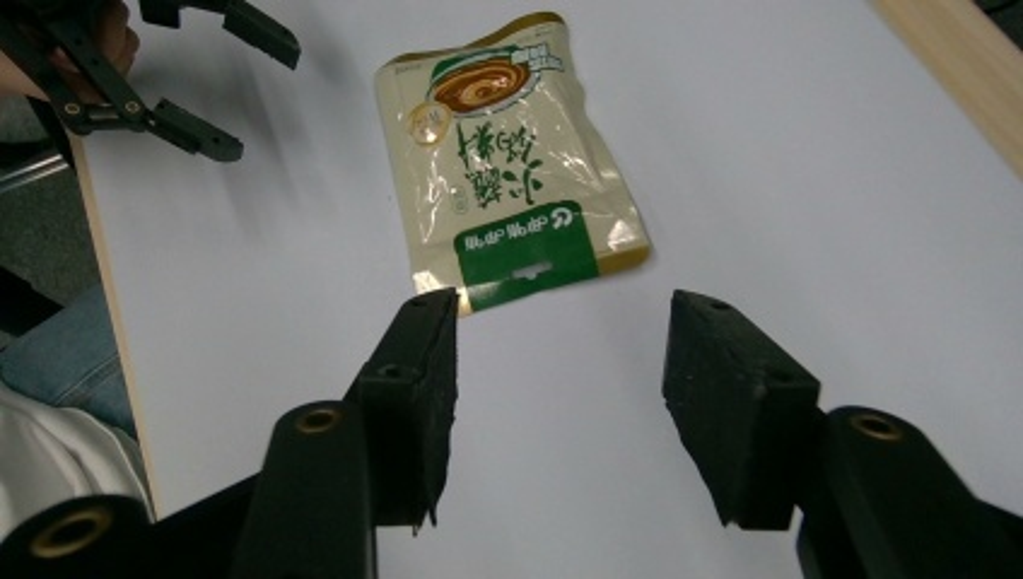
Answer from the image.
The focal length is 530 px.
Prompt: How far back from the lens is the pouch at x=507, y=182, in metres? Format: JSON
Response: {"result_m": 0.306}

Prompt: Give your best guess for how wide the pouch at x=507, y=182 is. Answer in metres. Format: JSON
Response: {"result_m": 0.127}

